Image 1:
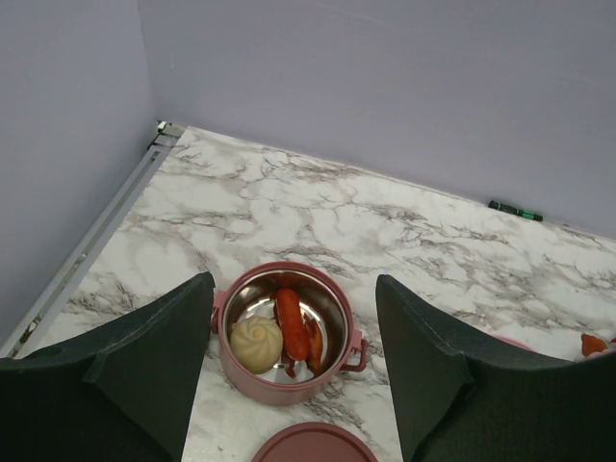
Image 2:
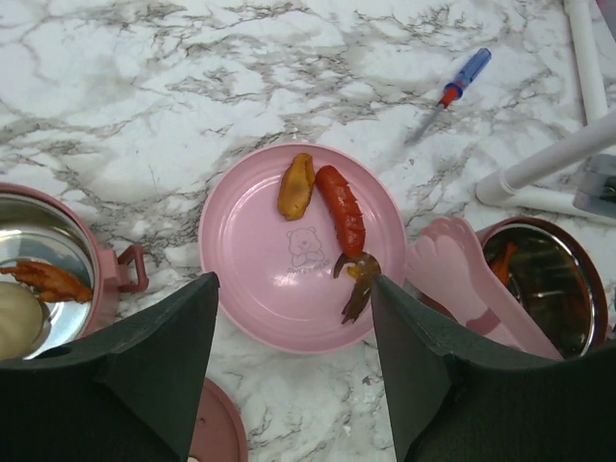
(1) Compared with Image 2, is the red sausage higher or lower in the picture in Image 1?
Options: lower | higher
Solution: lower
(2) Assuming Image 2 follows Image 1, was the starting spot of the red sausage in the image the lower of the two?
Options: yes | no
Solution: yes
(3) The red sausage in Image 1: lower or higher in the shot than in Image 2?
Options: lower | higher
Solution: lower
